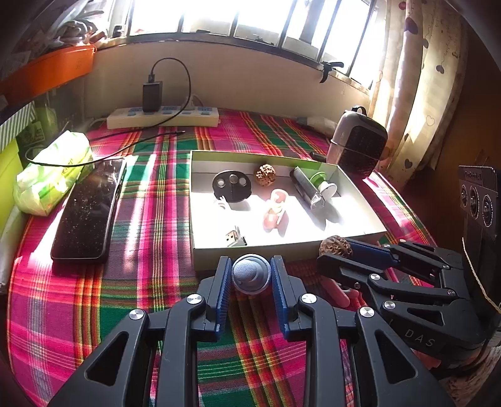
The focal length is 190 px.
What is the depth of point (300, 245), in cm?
16.7
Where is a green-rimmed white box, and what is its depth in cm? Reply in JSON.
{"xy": [282, 249], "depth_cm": 16.3}
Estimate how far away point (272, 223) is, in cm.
21.7
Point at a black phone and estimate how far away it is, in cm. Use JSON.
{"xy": [89, 209], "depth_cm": 16.0}
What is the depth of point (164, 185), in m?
0.227
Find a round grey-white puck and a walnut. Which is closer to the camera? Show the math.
Round grey-white puck: pixel (251, 273), depth: about 10.3 cm
Walnut: pixel (335, 245), depth: about 14.3 cm
Depths: 10.3 < 14.3
Closer to the camera: round grey-white puck
